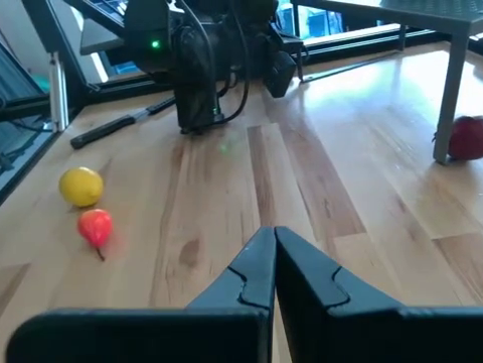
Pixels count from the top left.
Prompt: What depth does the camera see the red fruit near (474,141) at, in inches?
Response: Roughly 11.9 inches.

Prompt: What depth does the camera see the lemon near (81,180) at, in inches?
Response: Roughly 13.8 inches.

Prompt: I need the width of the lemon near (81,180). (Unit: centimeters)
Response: Approximately 4.5 centimeters.

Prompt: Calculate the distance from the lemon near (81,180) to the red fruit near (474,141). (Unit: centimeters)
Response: Roughly 39.7 centimeters.

